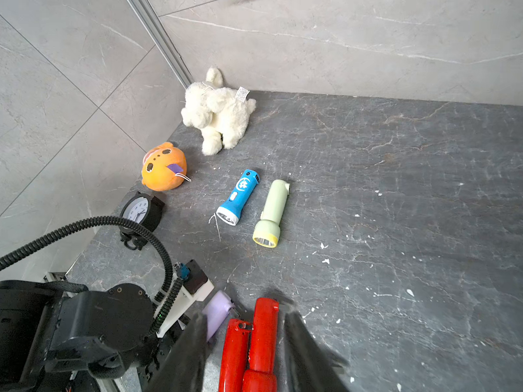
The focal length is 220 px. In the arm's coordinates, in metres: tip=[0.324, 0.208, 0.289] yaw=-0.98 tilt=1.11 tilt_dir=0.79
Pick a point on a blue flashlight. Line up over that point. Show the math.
Blue flashlight: pixel (229, 211)
Spot straight below the gripper: (321, 349)
Gap right in the image ~ -0.131 m
Gap up in the image ~ 0.210 m
Image right, in the arm's axes = (cos(yaw), sin(yaw)) = (cos(-0.98), sin(-0.98)) = (0.557, -0.830)
Image up, in the arm's axes = (-sin(yaw), cos(yaw)) = (0.830, 0.557)
Move = gap right * image right + gap up * image up = -0.131 * (0.557, -0.830) + 0.210 * (0.830, 0.557) = (0.101, 0.226) m
Target = tip + move = (0.324, 0.208) + (0.101, 0.226) = (0.425, 0.434) m
Length of the move = sqrt(0.101**2 + 0.226**2) = 0.248 m
Lined up before the move (within 0.02 m)? 0.248 >= 0.02, so no
